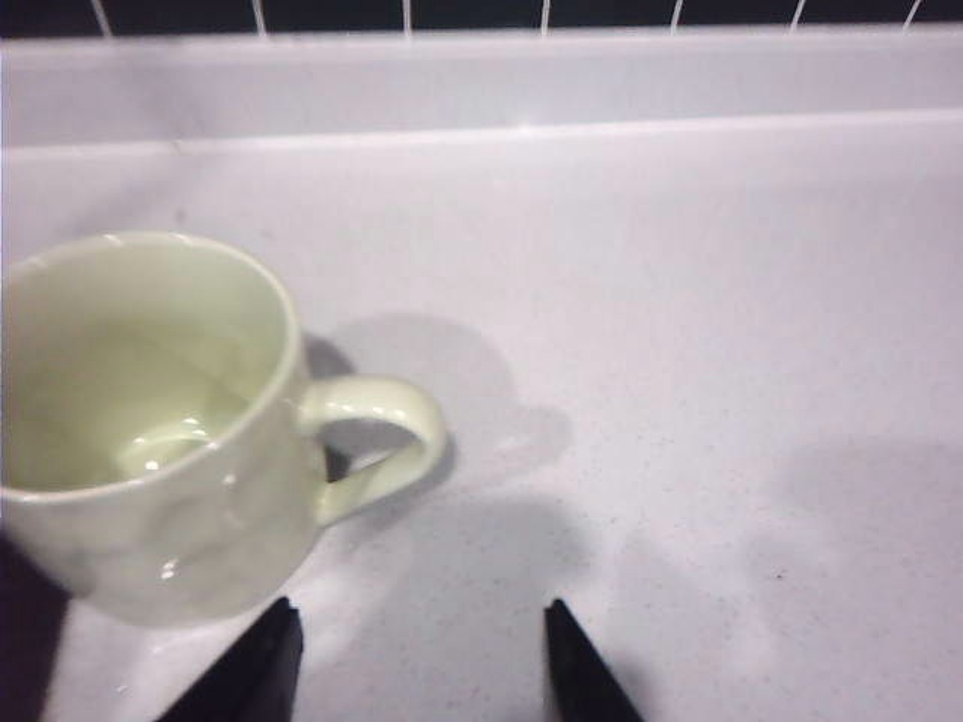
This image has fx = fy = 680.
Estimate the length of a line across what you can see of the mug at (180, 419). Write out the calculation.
True size ≈ 9.6 cm
Edges: (56, 579), (283, 289)
Size in the image = √((283 - 56)² + (579 - 289)²) = 368 px
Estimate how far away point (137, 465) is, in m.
0.244
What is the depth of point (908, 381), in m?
0.304
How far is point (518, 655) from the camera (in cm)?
21.5
